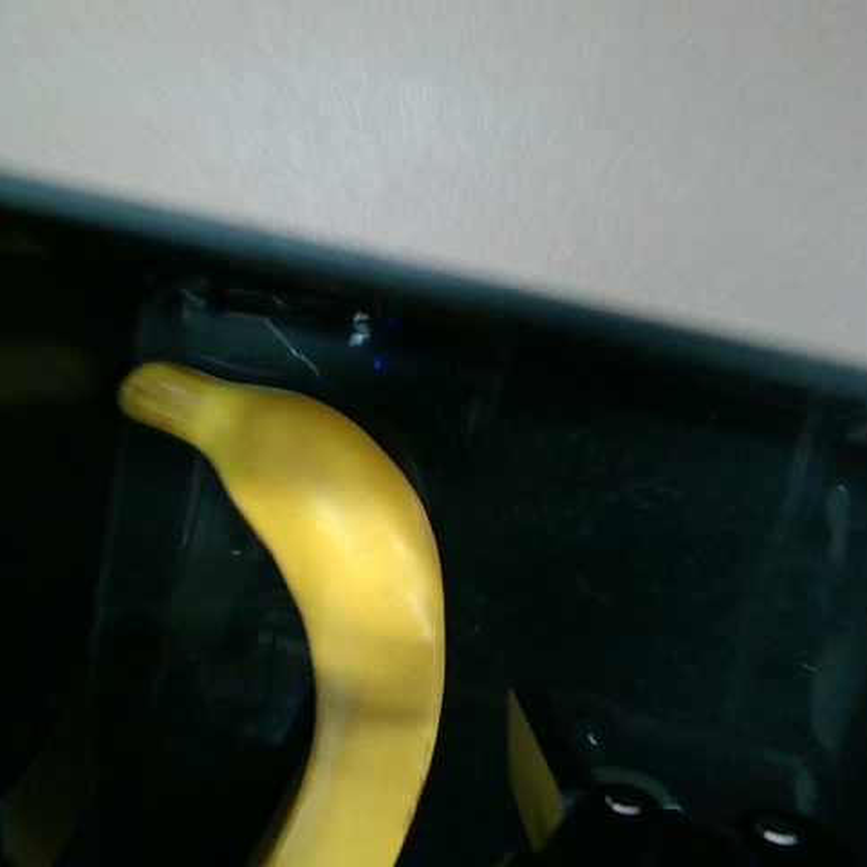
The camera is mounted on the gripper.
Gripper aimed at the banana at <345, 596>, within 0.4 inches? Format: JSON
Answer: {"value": false}
